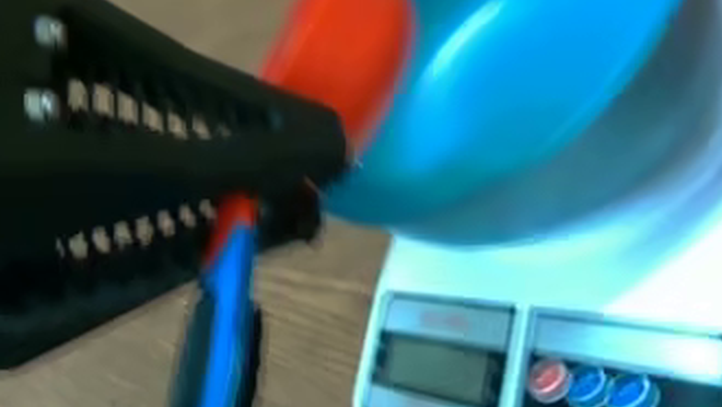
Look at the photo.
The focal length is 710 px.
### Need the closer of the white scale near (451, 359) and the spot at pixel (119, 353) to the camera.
white scale near (451, 359)

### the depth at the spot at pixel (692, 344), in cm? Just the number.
23.5

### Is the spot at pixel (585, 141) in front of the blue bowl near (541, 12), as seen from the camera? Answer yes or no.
yes

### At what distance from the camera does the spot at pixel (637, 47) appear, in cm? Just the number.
19.4

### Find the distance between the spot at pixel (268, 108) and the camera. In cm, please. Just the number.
14.1

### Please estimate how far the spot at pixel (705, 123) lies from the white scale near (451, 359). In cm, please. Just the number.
12.2

